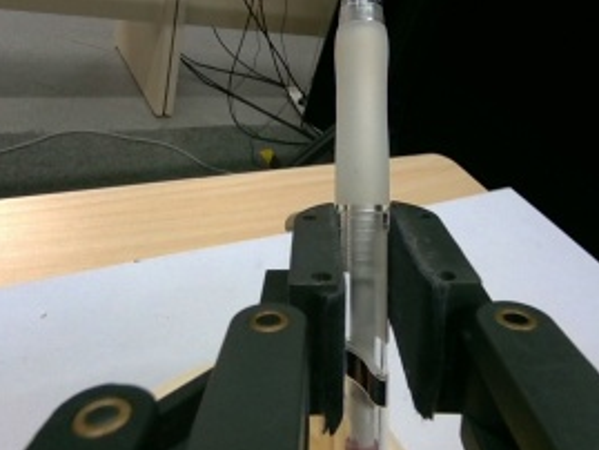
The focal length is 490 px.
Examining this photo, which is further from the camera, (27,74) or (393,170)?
(27,74)

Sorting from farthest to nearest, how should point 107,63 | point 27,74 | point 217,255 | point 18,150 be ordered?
point 107,63
point 27,74
point 18,150
point 217,255

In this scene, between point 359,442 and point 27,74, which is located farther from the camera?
point 27,74

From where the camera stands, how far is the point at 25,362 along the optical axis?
245 mm

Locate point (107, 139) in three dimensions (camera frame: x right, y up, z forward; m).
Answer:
(-0.599, 0.270, 1.535)

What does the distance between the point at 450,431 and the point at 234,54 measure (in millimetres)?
1983

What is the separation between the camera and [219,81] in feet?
6.637

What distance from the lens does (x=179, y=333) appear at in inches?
11.03

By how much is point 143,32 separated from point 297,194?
4.798ft

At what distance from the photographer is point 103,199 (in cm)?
37.6

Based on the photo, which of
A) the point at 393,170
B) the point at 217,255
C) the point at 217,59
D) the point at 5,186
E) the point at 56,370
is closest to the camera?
the point at 56,370

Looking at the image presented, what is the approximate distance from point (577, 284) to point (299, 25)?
1.449m

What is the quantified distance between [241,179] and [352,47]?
344mm

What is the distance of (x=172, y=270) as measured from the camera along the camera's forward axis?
314mm

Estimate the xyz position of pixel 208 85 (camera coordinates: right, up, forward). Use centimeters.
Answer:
(-37.0, 56.9, 197.4)

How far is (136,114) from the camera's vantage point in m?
1.679

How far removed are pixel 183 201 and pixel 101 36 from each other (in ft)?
6.410

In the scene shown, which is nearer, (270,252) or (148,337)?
(148,337)

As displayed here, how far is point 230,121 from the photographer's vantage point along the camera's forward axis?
5.949 feet

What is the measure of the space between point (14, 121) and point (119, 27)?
0.643 meters

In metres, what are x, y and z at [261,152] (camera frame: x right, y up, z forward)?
(-0.131, 0.255, 1.698)

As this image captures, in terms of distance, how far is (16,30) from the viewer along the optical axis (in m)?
1.904

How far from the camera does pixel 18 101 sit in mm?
1565
